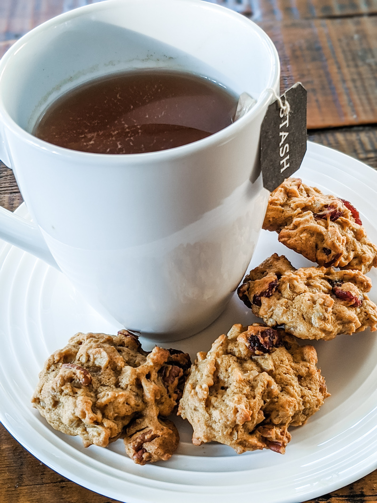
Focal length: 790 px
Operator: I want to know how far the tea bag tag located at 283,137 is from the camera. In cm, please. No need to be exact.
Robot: 26
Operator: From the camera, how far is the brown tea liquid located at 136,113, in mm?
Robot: 287
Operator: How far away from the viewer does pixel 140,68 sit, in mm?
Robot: 317
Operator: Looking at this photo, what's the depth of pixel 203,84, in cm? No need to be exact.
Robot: 31
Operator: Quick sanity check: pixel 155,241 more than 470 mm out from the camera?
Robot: Nope
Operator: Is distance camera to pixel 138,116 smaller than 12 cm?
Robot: Nope
